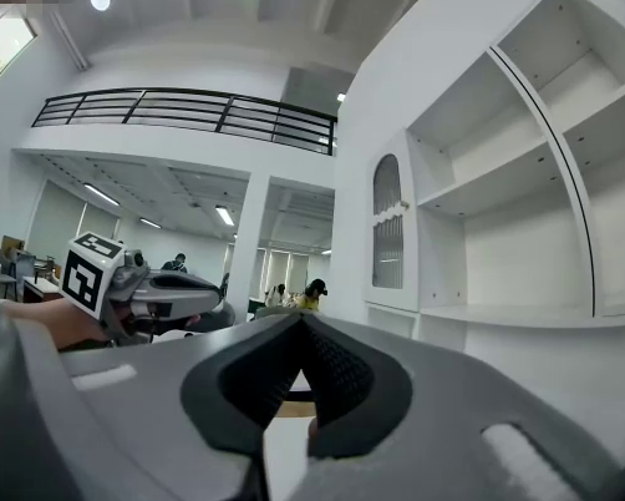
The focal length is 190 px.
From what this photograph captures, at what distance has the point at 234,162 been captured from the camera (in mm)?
1783

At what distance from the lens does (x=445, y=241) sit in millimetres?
539

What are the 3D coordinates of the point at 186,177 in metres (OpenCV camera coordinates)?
(-1.889, -1.047, 2.329)

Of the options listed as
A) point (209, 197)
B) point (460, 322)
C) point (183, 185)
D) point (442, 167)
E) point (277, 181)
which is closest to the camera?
point (460, 322)

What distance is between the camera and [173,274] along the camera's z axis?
0.225m

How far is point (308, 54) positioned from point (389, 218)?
388.8 cm

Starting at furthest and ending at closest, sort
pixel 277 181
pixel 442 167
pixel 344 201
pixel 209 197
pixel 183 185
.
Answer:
pixel 209 197 > pixel 183 185 > pixel 277 181 > pixel 344 201 > pixel 442 167

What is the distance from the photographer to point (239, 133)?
6.809ft

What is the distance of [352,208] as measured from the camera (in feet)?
5.003

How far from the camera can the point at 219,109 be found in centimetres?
196.9

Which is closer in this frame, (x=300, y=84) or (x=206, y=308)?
(x=206, y=308)

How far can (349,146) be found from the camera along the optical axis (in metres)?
1.746

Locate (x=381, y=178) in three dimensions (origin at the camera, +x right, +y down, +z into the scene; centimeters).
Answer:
(28.9, -29.0, 71.8)

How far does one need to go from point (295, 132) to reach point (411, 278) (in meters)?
2.483

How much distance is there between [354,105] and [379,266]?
1953mm

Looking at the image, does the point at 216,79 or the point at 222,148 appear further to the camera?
the point at 216,79

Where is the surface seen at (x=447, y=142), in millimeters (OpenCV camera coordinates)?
(543, -408, 581)

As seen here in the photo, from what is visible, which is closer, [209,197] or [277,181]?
[277,181]

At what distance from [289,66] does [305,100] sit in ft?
2.476

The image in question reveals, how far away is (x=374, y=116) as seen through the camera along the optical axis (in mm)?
1247

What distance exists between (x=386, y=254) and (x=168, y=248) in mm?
6307

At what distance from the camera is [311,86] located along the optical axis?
2.683 m

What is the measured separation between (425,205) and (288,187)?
6.200 ft
